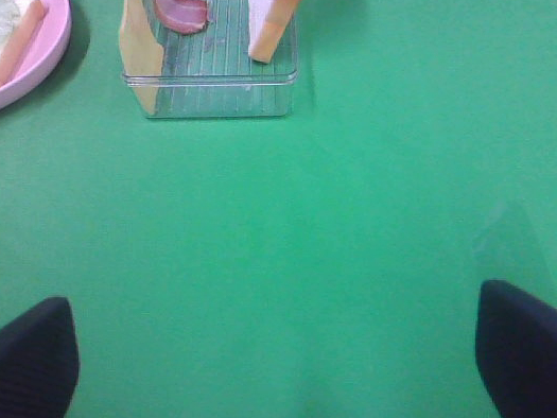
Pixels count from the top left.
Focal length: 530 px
Q: whats closer to the camera the spot at pixel (0, 306) or the spot at pixel (82, 36)
A: The spot at pixel (0, 306)
Q: What depth would a depth sensor at the camera report for the spot at pixel (458, 242) (cm)?
A: 37 cm
Q: Is the spot at pixel (482, 214) more than 20 cm from where the picture was taken? True or false?
A: True
Q: Depth-wise, the spot at pixel (99, 5) or the spot at pixel (160, 251): which comes first?
A: The spot at pixel (160, 251)
Q: Give me the range from the camera to the spot at pixel (364, 387). Use cm.
A: 32 cm
Q: The spot at pixel (99, 5) to the spot at pixel (160, 251), how far (cm)?
A: 28 cm
